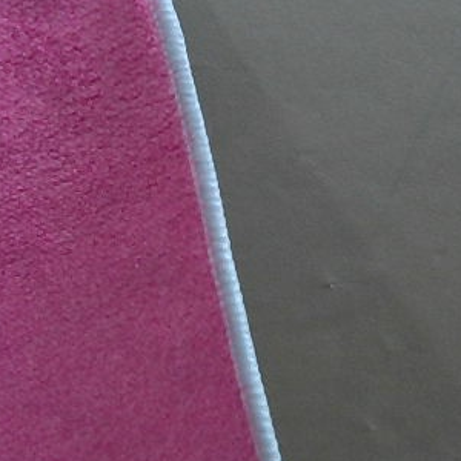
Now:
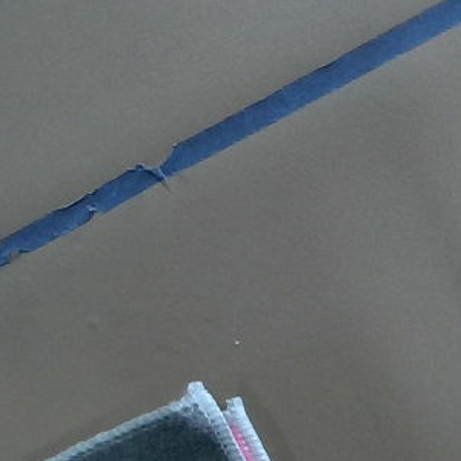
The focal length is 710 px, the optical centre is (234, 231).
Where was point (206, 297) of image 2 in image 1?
out of view
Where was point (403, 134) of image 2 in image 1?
out of view
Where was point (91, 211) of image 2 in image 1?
out of view
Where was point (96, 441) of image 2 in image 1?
out of view
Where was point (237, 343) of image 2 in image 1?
out of view
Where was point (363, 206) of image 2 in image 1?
out of view
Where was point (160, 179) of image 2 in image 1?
out of view
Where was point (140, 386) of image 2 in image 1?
out of view
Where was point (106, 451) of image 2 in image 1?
out of view
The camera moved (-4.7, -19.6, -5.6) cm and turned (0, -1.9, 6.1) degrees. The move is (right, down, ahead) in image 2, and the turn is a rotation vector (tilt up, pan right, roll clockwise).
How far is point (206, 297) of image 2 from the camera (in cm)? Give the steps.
Same point in image 1: out of view, so can't triangulate
Depth by eye ≈ 27.2 cm
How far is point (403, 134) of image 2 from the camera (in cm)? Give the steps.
Same point in image 1: out of view, so can't triangulate
Depth by eye ≈ 25.8 cm
